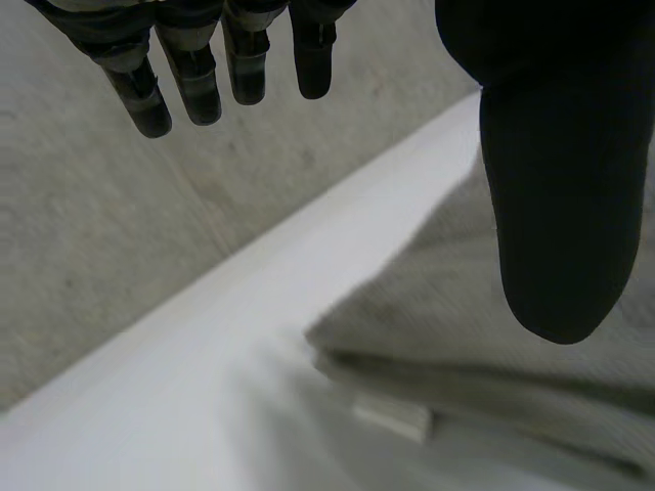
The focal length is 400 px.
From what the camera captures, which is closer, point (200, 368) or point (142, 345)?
point (200, 368)

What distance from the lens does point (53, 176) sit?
21.12 inches

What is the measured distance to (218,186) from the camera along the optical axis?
2.119ft

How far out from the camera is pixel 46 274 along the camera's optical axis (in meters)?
0.539

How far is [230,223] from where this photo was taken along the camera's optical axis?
66.0cm

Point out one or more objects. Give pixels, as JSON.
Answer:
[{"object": "towel", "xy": [492, 358]}]

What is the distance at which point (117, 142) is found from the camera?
0.571 m

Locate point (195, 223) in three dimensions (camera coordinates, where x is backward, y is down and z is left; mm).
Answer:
(-632, -40, 209)

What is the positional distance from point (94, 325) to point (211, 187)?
0.264 meters

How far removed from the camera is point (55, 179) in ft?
1.765

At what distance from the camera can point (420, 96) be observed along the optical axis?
839 mm

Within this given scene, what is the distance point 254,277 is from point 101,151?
0.287 metres

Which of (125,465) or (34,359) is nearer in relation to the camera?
(125,465)

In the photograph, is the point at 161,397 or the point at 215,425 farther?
the point at 161,397

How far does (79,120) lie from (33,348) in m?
0.316

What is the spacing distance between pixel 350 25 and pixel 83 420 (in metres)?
0.743

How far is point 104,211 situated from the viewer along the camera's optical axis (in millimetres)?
569

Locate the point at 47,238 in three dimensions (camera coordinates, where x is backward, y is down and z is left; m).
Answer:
(-0.537, -0.014, 0.379)
